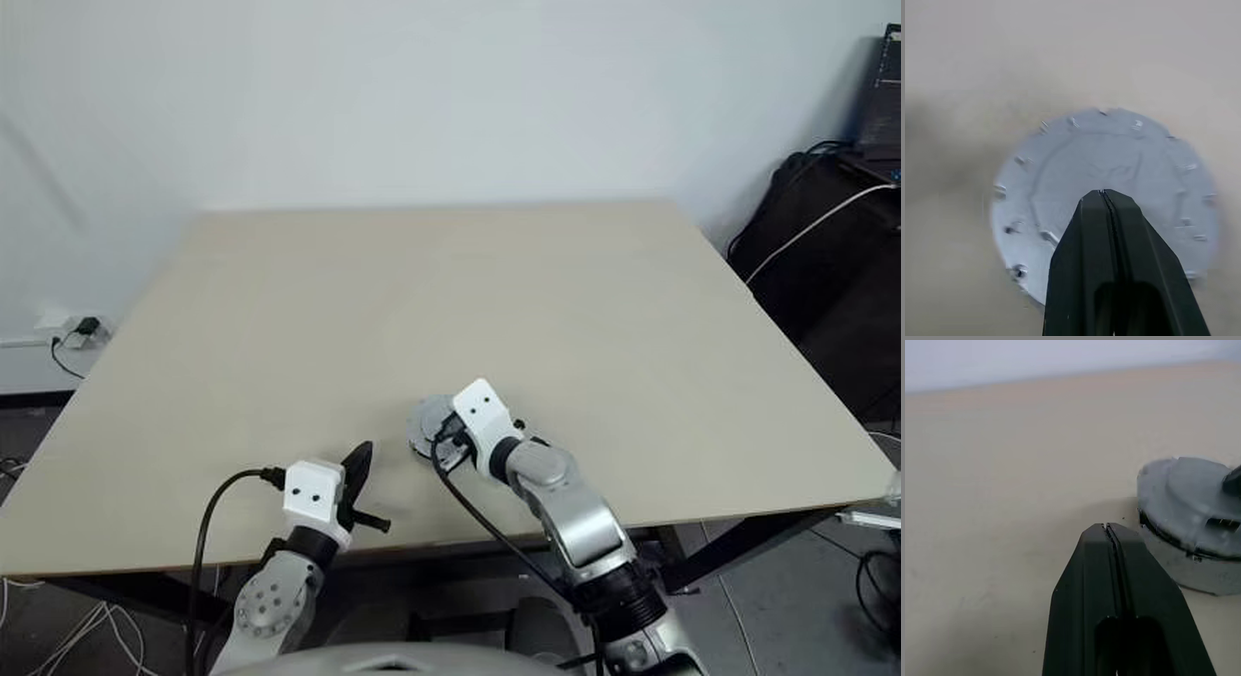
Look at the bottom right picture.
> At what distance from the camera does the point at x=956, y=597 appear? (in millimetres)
151 millimetres
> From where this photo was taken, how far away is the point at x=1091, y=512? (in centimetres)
21.1 centimetres
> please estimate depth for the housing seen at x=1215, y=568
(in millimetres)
139 millimetres
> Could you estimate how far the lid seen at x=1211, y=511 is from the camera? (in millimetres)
143 millimetres
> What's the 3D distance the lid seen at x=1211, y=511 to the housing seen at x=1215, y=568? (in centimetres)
3.0 centimetres
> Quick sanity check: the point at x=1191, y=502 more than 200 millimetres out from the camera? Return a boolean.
false
